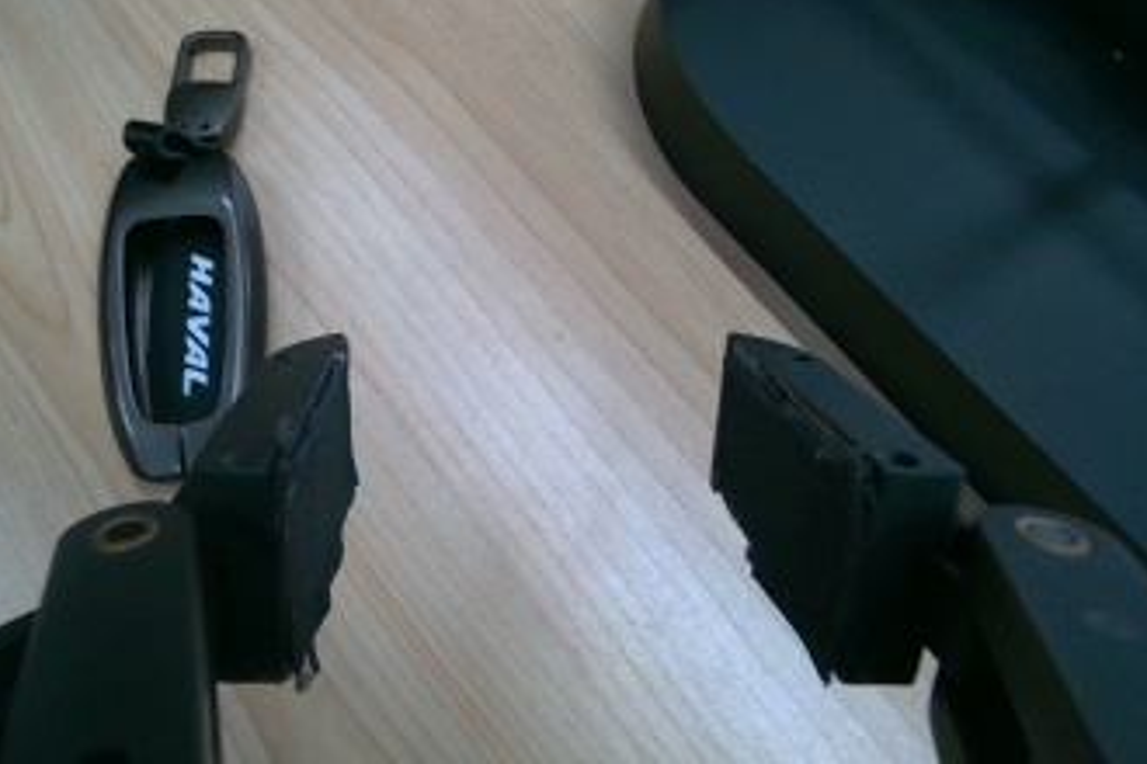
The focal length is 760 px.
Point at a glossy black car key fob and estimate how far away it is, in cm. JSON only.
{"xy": [182, 303], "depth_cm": 19.3}
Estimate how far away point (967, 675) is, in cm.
6.7
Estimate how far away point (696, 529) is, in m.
0.190
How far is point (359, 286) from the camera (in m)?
0.209
